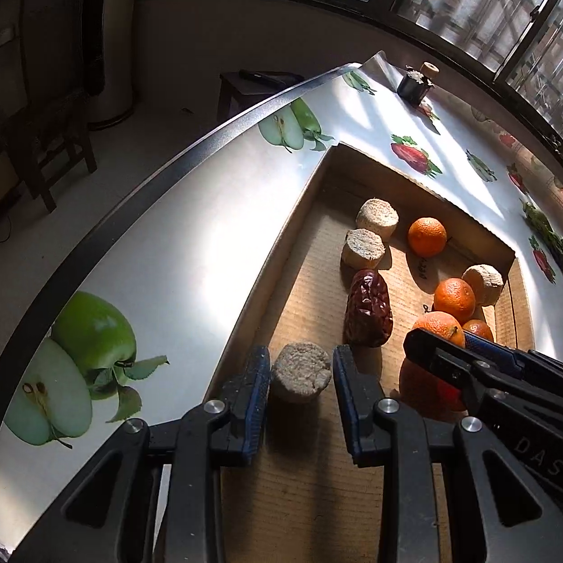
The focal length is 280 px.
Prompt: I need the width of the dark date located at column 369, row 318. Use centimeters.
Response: My estimate is 2.5 cm.

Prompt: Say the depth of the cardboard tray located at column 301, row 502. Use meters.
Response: It's roughly 0.105 m from the lens.

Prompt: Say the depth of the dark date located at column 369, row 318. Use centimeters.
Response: Approximately 13.8 cm.

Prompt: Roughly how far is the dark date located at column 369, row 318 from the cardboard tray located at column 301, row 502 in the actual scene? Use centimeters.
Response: About 10.3 cm apart.

